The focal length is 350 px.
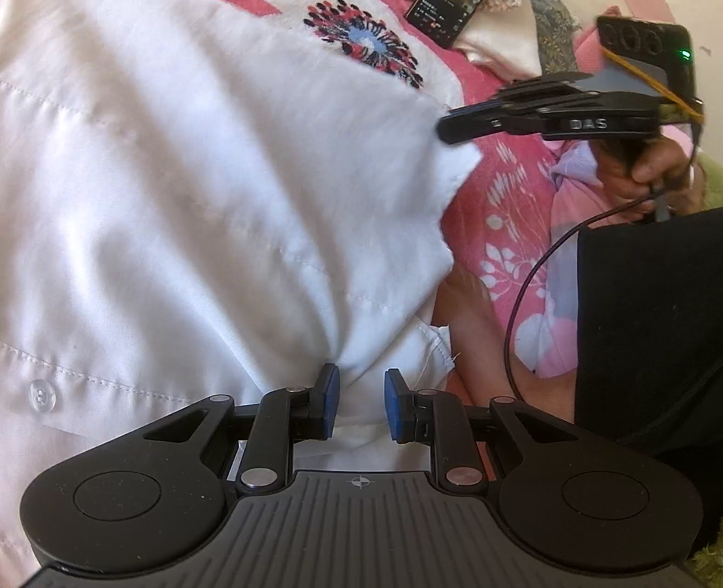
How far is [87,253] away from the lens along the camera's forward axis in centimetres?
9.6

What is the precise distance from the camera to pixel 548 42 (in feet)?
1.58

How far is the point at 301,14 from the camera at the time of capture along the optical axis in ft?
0.67

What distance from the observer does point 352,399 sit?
16.5 cm

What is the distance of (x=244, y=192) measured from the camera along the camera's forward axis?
14.7 cm

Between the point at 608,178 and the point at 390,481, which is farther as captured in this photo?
the point at 608,178

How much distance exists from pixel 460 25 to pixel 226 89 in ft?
1.27

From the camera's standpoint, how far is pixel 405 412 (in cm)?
10.4

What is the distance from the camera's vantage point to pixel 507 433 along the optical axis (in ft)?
0.25

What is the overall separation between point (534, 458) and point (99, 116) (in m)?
0.19

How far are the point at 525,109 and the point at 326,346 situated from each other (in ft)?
0.57

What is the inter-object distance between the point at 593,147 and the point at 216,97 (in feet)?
0.81

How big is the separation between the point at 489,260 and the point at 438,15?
1.091ft

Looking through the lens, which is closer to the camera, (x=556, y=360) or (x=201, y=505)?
(x=201, y=505)

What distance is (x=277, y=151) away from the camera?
15.8 cm

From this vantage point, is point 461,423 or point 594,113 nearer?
point 461,423

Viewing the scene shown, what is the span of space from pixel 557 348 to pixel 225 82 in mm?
391

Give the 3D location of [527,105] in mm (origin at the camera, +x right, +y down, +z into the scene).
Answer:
(98, -111, 165)

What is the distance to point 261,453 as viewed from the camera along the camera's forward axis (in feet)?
0.23

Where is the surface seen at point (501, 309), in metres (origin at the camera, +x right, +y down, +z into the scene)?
(0.139, 0.016, 0.325)

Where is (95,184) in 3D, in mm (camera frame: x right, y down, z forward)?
(-103, -42, 99)

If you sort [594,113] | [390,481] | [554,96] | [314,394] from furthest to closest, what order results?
[554,96] → [594,113] → [314,394] → [390,481]

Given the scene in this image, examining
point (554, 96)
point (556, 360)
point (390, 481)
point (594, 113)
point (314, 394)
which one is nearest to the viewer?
point (390, 481)
